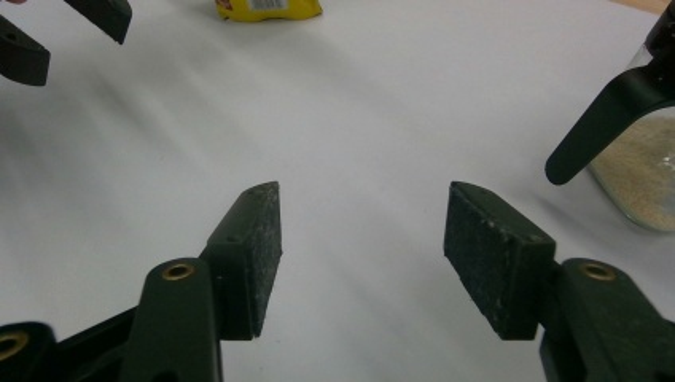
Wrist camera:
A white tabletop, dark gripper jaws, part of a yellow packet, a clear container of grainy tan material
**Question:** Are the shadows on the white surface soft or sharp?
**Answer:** Soft

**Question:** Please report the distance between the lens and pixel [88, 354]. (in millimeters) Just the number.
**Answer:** 62

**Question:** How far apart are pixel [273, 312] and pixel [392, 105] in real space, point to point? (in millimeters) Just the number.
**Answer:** 152

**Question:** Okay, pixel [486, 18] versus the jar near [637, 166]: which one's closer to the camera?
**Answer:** jar near [637, 166]

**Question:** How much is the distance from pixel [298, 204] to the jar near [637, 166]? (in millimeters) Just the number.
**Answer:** 189

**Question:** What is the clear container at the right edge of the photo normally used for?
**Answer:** It is used to hold and store loose contents.

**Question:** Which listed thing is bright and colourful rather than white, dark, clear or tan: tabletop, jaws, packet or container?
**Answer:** Packet

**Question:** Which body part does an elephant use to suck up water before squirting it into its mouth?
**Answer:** Its trunk

